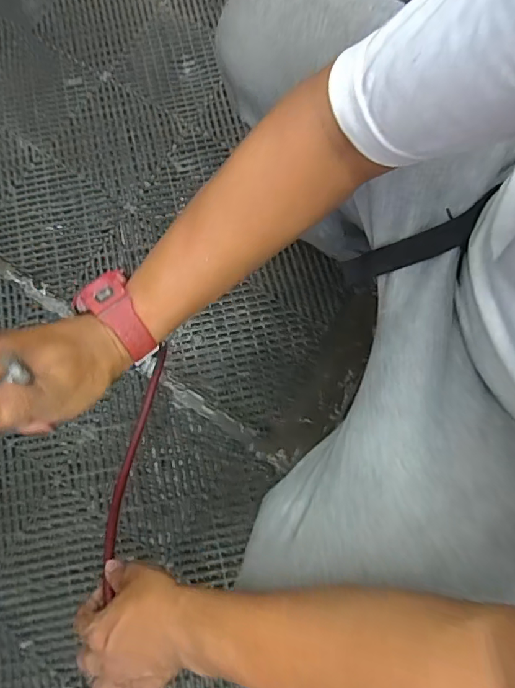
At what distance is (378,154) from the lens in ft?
1.000

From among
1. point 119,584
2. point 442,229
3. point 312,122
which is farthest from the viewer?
point 119,584

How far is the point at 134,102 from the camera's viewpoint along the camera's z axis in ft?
2.652

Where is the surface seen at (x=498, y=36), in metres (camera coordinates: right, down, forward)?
(0.111, -0.146, 0.223)

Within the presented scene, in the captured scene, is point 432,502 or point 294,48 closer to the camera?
point 294,48

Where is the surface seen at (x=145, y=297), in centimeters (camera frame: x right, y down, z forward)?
(-8.4, -3.7, 33.9)

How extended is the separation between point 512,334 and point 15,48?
958 millimetres

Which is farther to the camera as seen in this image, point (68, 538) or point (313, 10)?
point (68, 538)

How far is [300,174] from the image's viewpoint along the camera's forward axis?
1.049 feet

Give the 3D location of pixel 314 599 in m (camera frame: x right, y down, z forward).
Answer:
(0.034, 0.179, 0.403)

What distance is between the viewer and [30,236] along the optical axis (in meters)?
0.755

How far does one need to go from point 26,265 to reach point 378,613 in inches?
26.83

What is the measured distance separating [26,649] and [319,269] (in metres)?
0.713

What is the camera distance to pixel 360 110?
0.285 meters

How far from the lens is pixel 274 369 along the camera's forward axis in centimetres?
81.4

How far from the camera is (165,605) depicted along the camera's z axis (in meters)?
0.437

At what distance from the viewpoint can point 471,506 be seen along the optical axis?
0.457 meters

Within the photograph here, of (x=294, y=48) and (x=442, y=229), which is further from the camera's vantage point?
(x=442, y=229)

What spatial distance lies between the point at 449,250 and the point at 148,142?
590mm

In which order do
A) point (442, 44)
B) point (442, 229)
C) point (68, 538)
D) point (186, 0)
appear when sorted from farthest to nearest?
point (186, 0)
point (68, 538)
point (442, 229)
point (442, 44)

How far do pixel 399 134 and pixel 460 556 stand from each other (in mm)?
335

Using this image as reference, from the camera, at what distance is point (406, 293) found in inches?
18.65

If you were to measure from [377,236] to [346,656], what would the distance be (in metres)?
0.329
